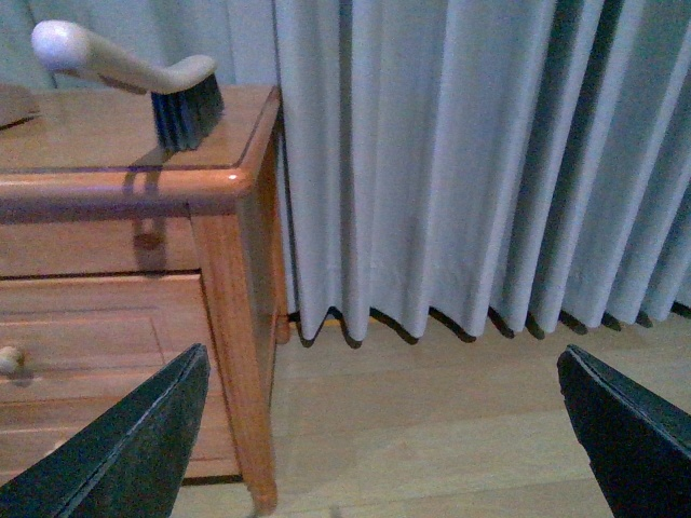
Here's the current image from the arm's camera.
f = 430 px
What's the camera's distance to the spot at x=436, y=318? Answer in meters. Leave out the unit. Answer: 1.075
Which one is more in the foreground, the spot at x=407, y=420 or the spot at x=392, y=473? Answer: spot at x=392, y=473
So how far away from us is the spot at x=297, y=469 in this picture? Answer in meters. Leave out the unit. Answer: 0.690
Is the spot at x=666, y=202 at less than 0.3 m from the camera? True or false? Answer: False.
How far does the camera sit from the spot at x=303, y=192? Answer in meters. Leave out the unit. Answer: 0.736
Work out how far the spot at x=611, y=67 is from the camera's viewpoint. Answer in meters. Leave out the unit. Answer: 0.650
